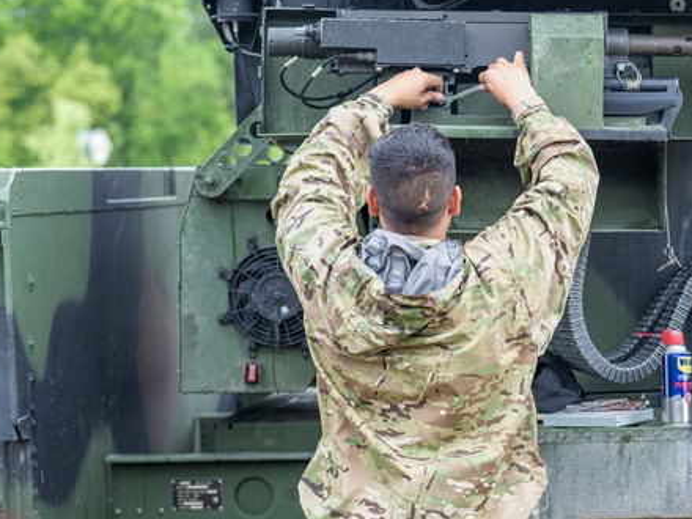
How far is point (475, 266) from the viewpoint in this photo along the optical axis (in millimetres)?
3288

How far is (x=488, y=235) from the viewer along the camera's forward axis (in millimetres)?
3359

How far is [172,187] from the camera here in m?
5.95

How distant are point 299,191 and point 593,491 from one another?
4.10 feet

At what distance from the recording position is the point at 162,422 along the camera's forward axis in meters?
5.58

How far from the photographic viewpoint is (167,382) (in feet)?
18.7

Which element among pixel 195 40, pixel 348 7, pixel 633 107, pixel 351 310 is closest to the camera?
pixel 351 310

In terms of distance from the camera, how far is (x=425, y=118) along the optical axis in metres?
4.35

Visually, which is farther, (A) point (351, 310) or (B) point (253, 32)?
(B) point (253, 32)

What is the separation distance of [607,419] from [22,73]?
26.7 meters

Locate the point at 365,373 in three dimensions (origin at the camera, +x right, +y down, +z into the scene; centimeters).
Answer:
(5, 26, 334)

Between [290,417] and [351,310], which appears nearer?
[351,310]

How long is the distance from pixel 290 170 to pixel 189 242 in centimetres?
128

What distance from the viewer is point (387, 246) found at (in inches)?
131

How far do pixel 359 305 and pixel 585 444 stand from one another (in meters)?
1.08

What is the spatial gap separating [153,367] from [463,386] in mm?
2444

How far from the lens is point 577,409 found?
4329 mm

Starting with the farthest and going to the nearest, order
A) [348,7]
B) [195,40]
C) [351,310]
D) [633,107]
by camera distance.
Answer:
[195,40], [348,7], [633,107], [351,310]

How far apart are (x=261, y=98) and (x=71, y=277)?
33.3 inches

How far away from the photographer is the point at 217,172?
15.5 feet

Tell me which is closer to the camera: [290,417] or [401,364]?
[401,364]

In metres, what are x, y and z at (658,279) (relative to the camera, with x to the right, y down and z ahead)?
(1.04, 0.07, 4.76)

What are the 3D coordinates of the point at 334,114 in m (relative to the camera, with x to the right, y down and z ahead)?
(-0.03, -0.36, 3.66)
